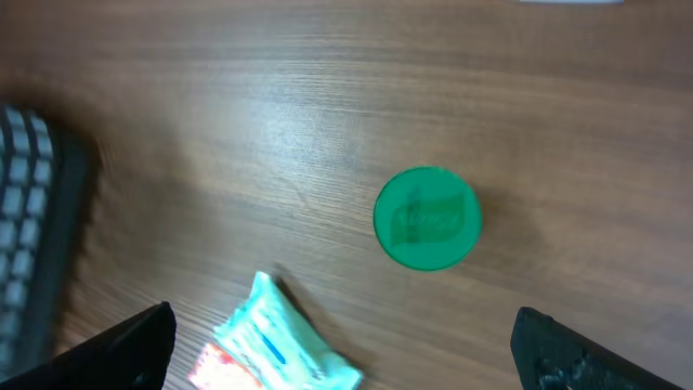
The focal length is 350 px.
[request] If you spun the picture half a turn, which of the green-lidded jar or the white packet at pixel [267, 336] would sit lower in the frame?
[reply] The green-lidded jar
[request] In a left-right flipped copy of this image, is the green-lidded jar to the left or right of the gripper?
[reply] Left
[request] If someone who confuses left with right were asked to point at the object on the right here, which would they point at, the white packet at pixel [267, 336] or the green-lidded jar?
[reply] The white packet
